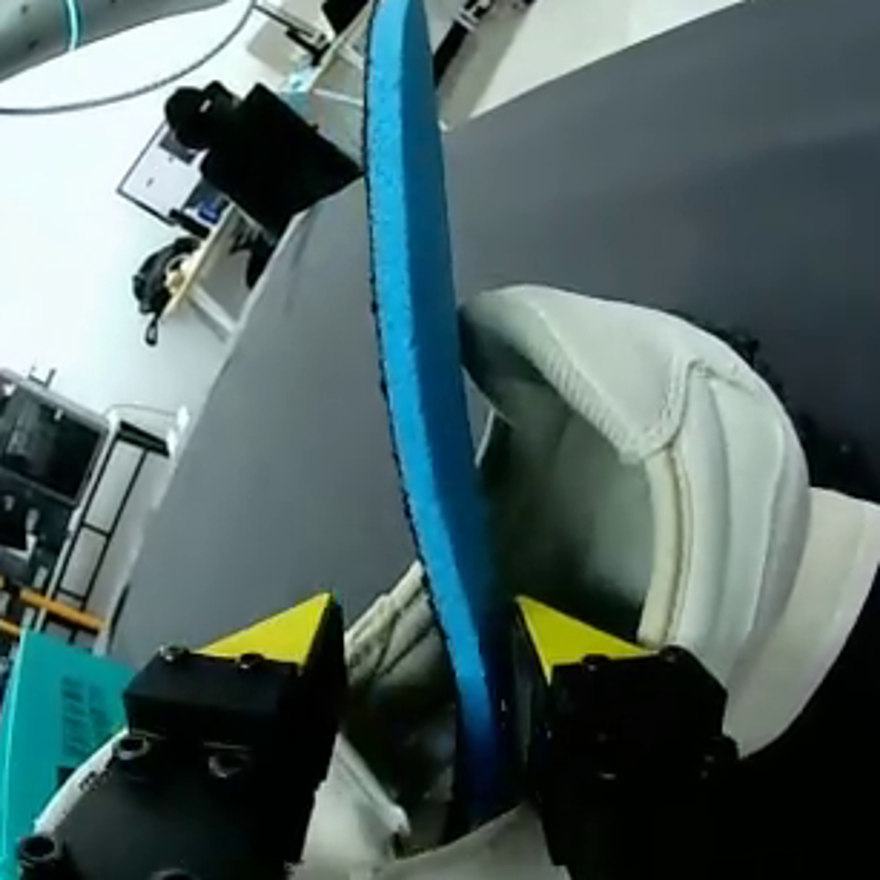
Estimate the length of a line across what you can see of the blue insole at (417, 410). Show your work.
Real size ≈ 1.3 cm
Opposite edges: (389, 414), (465, 404)
Size in the image = √((465 - 389)² + (414 - 404)²) = 77 px
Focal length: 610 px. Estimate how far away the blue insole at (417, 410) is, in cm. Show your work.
Depth = focal length × real size / size in the image = 610 × 1.3 / 77 = 10.3 cm
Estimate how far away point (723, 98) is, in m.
0.263
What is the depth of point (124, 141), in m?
2.632
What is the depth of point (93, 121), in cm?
253.6
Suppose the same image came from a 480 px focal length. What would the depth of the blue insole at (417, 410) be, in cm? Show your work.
Depth = focal length × real size / size in the image = 480 × 1.3 / 77 = 8.1 cm
